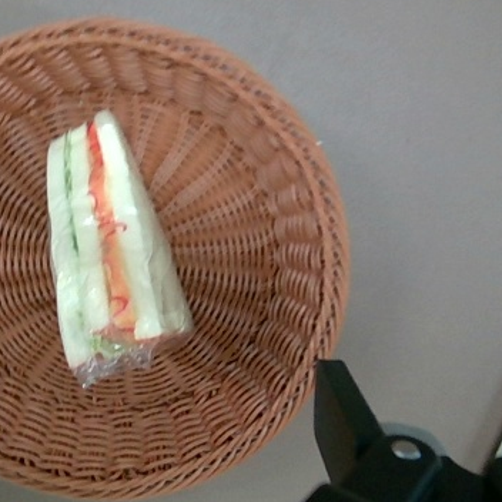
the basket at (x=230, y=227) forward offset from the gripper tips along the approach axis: 20 cm
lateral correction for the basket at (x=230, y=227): 3 cm to the right
